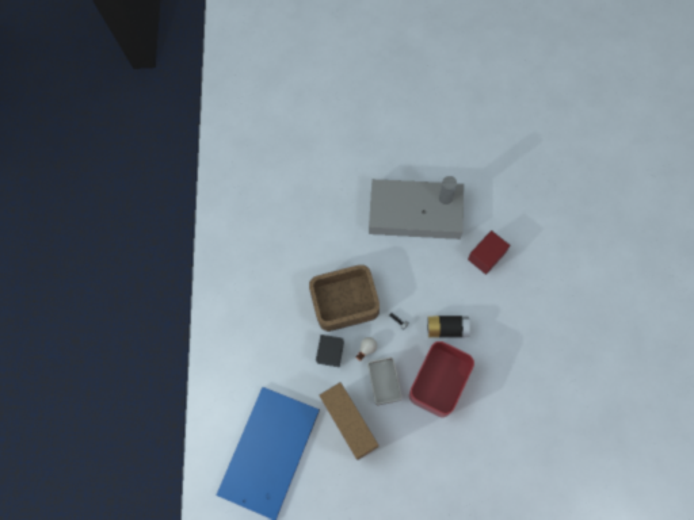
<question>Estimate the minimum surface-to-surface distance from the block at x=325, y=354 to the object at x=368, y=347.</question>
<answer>2.1cm</answer>
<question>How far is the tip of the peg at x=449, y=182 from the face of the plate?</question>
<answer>5.9cm</answer>
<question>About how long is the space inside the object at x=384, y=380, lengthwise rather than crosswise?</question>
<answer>6.0cm</answer>
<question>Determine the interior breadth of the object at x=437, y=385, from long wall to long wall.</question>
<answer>6.3cm</answer>
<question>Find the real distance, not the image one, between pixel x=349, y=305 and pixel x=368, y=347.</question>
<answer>7.9cm</answer>
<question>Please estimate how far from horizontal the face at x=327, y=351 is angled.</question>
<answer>0°</answer>
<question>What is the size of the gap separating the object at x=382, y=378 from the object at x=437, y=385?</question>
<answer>1.1cm</answer>
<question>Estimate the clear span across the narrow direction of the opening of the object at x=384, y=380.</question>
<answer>3.6cm</answer>
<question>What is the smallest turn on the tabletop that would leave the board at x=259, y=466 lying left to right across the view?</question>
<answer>68°</answer>
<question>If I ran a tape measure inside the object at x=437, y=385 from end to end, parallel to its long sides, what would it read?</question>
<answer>9.0cm</answer>
